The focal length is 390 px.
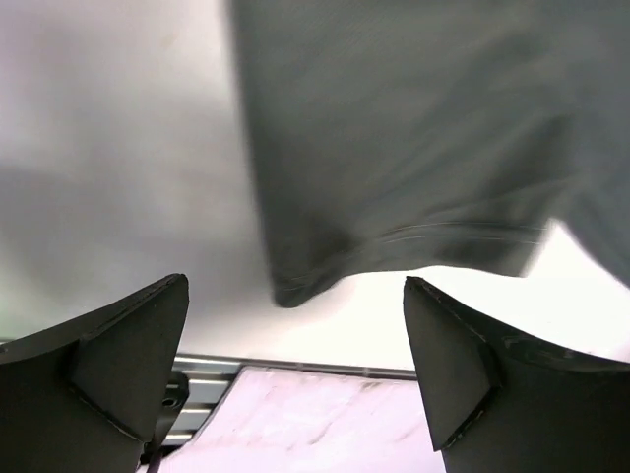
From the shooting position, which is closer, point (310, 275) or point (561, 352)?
point (561, 352)

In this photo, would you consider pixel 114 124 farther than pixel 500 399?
Yes

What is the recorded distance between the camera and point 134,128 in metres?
0.124

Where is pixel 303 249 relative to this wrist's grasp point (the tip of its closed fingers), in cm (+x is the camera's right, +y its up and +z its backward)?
(0.4, 1.2, -2.7)

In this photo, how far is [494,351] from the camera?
77mm

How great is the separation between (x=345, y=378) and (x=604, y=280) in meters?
0.200

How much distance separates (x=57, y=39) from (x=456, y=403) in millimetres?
143

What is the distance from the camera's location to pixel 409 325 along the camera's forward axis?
0.141 meters

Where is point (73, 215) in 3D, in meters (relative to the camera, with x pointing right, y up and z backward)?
(-0.084, 0.009, -0.137)

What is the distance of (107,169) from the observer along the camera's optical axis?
0.130 meters

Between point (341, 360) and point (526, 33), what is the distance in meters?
0.192

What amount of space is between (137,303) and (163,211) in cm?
4.6

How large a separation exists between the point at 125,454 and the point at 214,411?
0.145 meters

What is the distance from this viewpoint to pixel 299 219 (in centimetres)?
16.5

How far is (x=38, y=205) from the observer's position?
131mm

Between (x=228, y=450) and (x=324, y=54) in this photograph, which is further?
(x=228, y=450)

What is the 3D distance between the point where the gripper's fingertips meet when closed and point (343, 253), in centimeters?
4.3

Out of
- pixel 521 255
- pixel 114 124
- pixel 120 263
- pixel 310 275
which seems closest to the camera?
pixel 114 124

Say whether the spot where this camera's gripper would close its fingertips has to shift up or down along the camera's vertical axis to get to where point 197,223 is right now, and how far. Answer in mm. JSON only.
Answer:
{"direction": "up", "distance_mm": 23}

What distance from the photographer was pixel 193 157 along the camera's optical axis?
136 millimetres

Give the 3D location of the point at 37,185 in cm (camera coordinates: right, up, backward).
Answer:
(-9.0, 1.8, -12.7)

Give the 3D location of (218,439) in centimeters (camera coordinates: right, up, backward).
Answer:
(-6.0, -13.4, -25.8)

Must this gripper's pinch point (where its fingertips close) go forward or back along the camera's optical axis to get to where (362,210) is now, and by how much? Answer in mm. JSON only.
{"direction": "forward", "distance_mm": 22}

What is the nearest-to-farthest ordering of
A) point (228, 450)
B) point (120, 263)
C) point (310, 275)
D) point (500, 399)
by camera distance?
point (500, 399) → point (120, 263) → point (310, 275) → point (228, 450)

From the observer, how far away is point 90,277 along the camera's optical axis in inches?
6.10

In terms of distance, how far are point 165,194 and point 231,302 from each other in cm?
6.5

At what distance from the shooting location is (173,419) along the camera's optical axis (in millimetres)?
222
